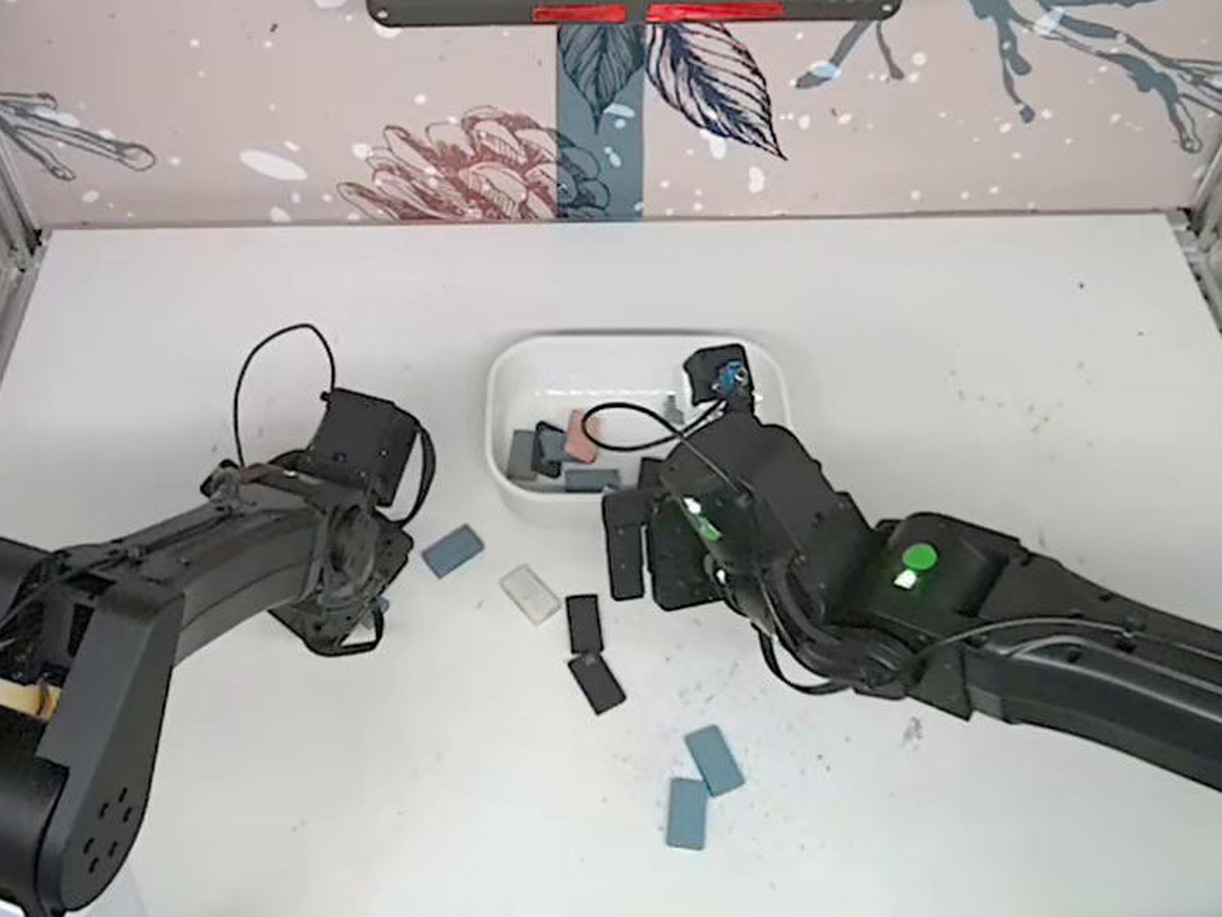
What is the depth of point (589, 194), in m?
1.257
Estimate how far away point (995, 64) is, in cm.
117.3
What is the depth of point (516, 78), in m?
1.165
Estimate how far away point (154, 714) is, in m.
0.509
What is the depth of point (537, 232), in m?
1.259
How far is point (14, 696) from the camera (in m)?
0.539
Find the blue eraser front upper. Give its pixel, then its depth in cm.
(715, 760), 89.3 cm
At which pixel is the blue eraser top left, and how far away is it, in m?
(454, 546), 0.999 m
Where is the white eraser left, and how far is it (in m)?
(520, 582), 0.980 m
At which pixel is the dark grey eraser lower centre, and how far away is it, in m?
(596, 683), 0.926 m
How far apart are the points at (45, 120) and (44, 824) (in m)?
0.864
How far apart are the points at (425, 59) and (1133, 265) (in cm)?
70.5
